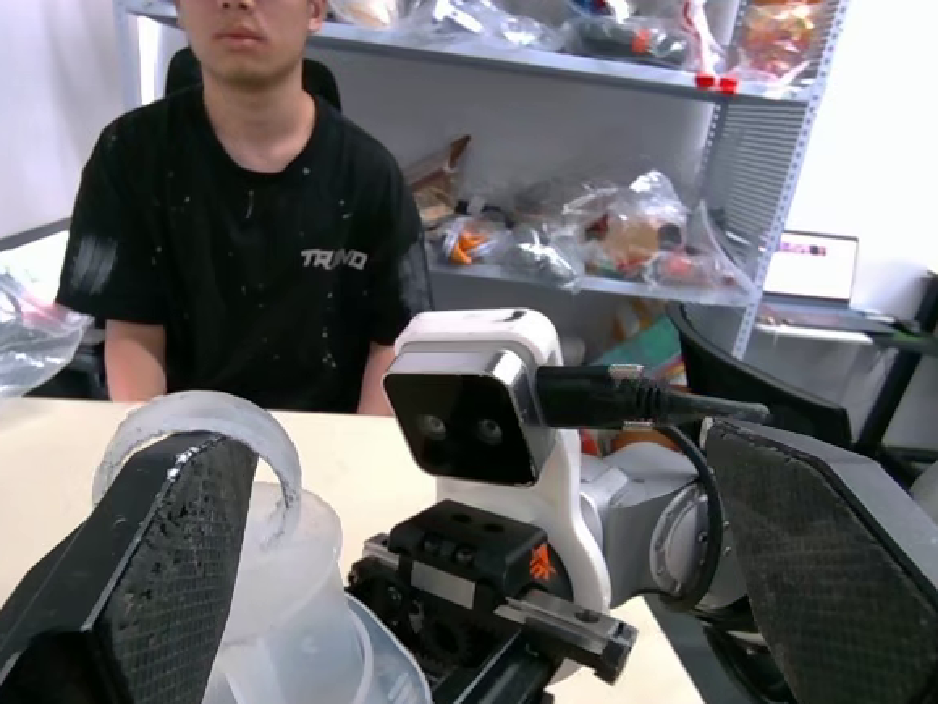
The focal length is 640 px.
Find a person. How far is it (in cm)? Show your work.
Position in the image: (254, 203)
Edge pixels: (77, 193), (416, 211)
Size in the image = √((416 - 77)² + (211 - 193)²) = 339 px
Physical size ≈ 43.7 cm
Distance from the camera = focal length × physical size / size in the image = 640 × 43.7 / 339 = 82.5 cm
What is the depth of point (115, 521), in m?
0.065
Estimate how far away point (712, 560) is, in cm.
25.2
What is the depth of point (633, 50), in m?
1.336
